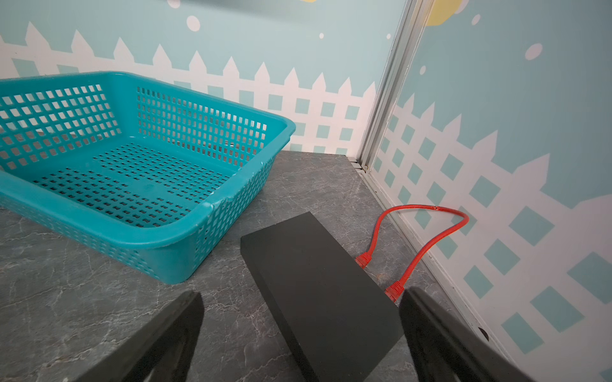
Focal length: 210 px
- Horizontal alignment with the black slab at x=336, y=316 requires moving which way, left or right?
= right
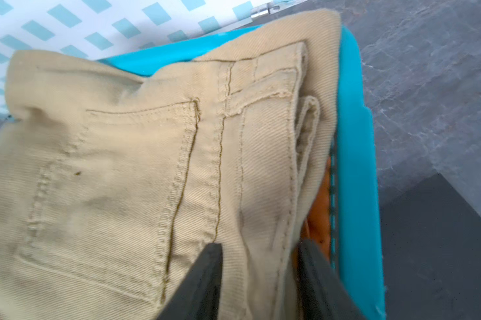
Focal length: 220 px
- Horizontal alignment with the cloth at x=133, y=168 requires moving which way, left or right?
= left
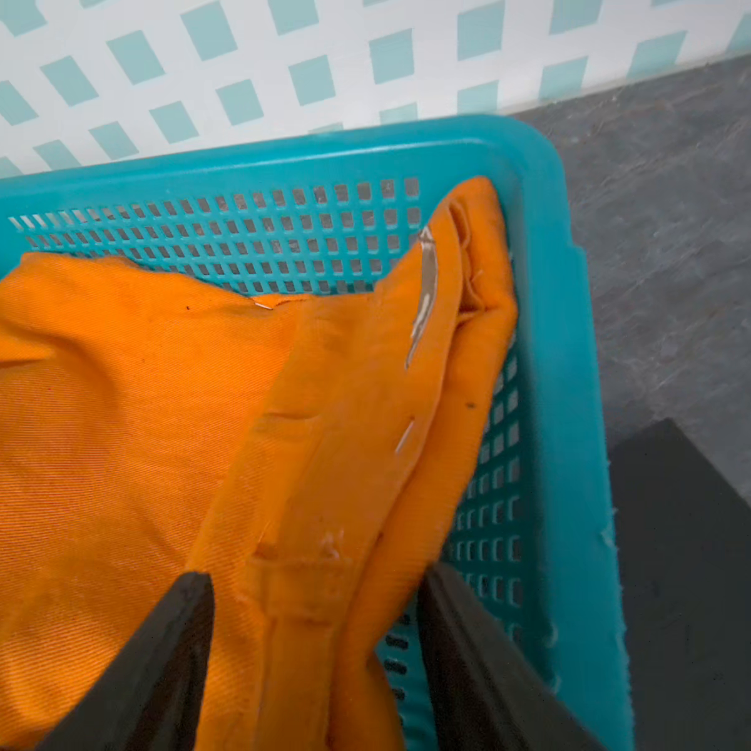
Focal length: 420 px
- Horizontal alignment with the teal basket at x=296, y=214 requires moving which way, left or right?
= left
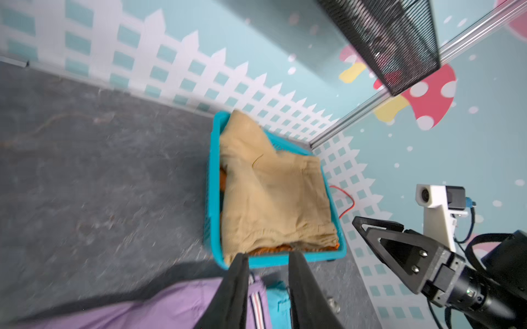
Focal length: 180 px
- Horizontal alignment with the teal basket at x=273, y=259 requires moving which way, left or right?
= right
